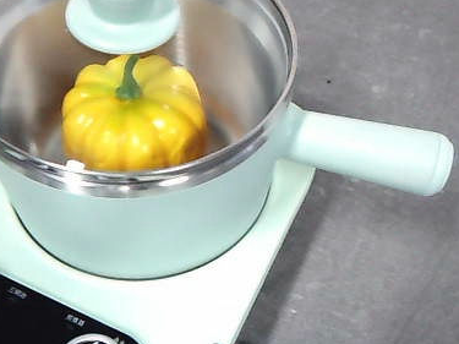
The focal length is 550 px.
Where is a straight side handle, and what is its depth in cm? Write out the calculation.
Location: (372, 148)
Opposite edges: (360, 179), (374, 123)
Apparent span = sqrt((374 - 360)^2 + (179 - 123)^2) = 58 px
Real span: about 2.8 cm
Distance = focal length * real span / apparent span = 550 * 2.8 / 58 = 26.6 cm
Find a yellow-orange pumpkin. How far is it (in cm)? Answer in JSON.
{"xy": [134, 112], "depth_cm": 28.7}
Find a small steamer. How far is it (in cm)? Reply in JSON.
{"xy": [145, 214], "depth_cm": 24.4}
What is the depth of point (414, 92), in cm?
45.4
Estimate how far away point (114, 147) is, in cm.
28.1
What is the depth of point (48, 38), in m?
0.298
